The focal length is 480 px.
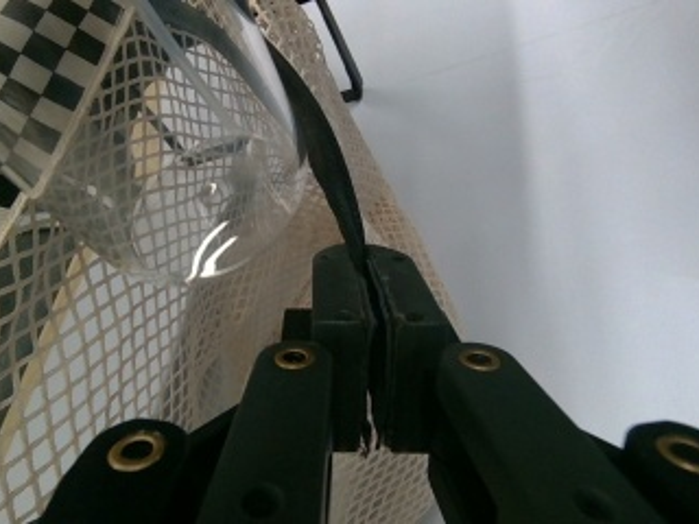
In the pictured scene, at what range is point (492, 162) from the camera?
0.976 ft

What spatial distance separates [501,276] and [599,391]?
73 millimetres

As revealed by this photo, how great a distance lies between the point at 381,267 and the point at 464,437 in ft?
0.185

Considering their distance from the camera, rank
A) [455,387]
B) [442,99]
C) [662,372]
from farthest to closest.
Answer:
1. [442,99]
2. [662,372]
3. [455,387]

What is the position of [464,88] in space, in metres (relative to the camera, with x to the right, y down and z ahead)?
(0.079, -0.122, 0.337)

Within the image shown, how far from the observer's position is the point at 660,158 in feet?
0.844

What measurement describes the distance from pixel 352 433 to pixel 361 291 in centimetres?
2.9

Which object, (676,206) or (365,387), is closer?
(365,387)

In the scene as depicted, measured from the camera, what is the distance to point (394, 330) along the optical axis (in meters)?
0.084

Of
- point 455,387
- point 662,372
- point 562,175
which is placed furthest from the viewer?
point 562,175

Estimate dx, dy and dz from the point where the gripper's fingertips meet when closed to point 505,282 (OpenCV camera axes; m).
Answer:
(0.080, 0.003, 0.143)

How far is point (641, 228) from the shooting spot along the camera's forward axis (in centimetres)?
24.4

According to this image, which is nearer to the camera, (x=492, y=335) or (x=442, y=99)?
(x=492, y=335)

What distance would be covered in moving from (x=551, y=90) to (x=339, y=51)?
178 millimetres

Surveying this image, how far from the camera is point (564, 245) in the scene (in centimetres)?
25.5

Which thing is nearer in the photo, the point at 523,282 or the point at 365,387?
the point at 365,387

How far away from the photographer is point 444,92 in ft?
1.124

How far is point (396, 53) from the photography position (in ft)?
1.264

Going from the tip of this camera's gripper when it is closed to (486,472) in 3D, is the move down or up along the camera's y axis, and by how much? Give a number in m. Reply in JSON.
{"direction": "down", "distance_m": 0.018}

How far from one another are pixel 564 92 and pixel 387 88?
0.417 feet

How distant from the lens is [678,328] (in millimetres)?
217

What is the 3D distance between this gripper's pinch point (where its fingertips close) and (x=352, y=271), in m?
0.006

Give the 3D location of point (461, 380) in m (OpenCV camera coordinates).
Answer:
(0.017, 0.018, 0.072)

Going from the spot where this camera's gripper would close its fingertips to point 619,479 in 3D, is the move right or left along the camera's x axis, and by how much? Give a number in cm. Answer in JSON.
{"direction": "right", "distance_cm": 2.8}

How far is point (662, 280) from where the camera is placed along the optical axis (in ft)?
0.752

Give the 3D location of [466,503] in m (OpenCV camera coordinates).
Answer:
(0.016, 0.034, 0.067)

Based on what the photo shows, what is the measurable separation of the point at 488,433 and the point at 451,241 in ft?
0.745
